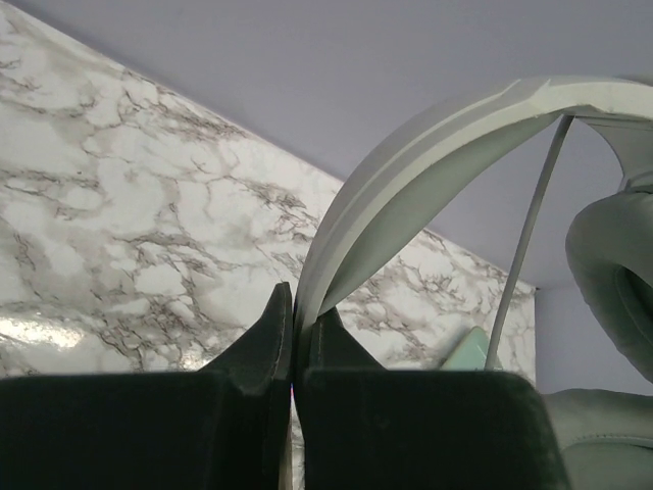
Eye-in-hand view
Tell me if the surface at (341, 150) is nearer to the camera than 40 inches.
yes
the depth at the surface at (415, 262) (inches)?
about 29.6 inches
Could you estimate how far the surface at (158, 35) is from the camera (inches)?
about 18.5 inches
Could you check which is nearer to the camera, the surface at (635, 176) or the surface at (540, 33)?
the surface at (635, 176)
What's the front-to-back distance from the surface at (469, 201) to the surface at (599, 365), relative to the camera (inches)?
about 6.8 inches
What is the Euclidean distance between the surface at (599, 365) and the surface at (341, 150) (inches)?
about 29.1 inches
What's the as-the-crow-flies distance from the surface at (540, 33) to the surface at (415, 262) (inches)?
about 17.2 inches
